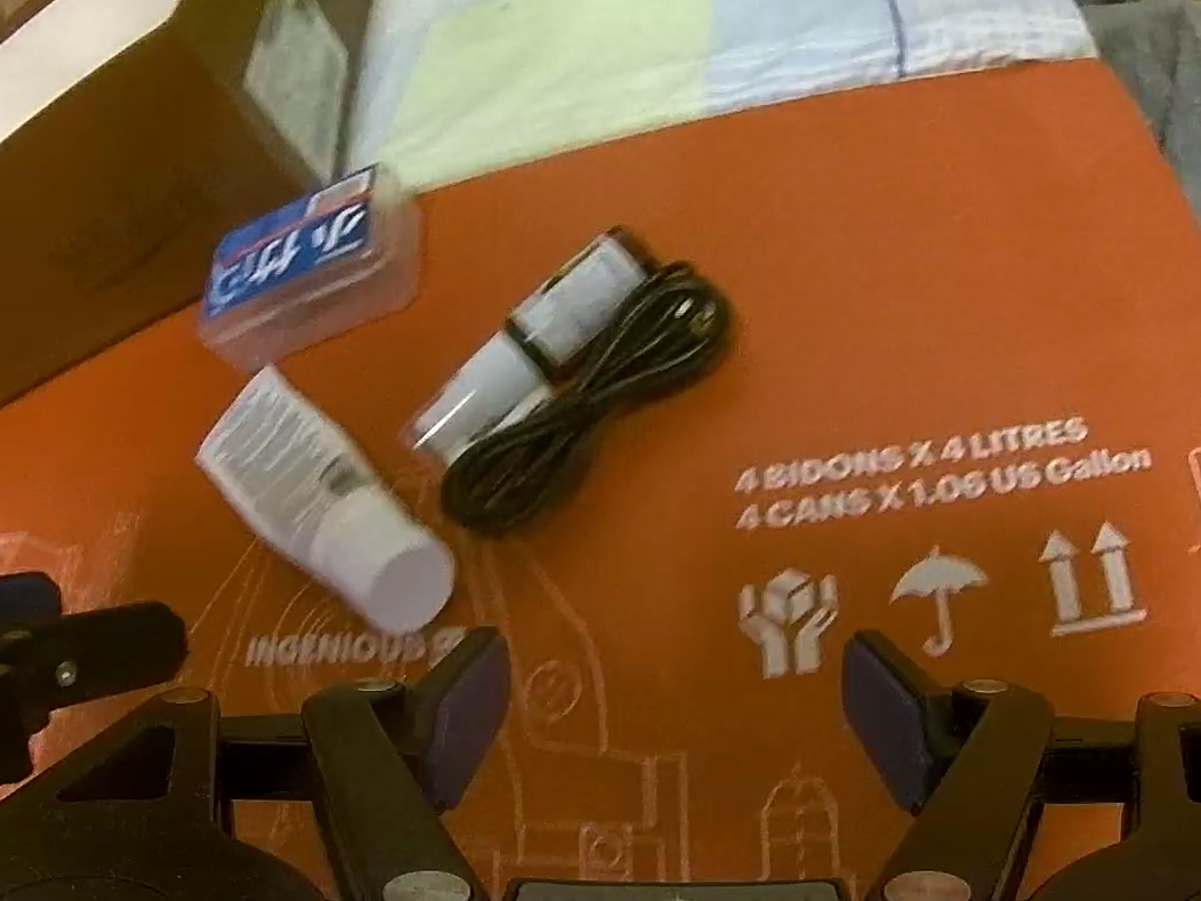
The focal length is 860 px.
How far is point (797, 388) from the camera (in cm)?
23.0
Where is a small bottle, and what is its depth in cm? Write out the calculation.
Location: (548, 335)
Endpoints: (435, 457), (636, 237)
Size in the image = √((636 − 435)² + (457 − 237)²) = 298 px
Actual size ≈ 8.5 cm
Depth = focal length × actual size / size in the image = 860 × 8.5 / 298 = 24.5 cm
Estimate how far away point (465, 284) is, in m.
0.287
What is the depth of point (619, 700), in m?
0.200
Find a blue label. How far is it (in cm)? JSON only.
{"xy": [325, 226], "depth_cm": 27.9}
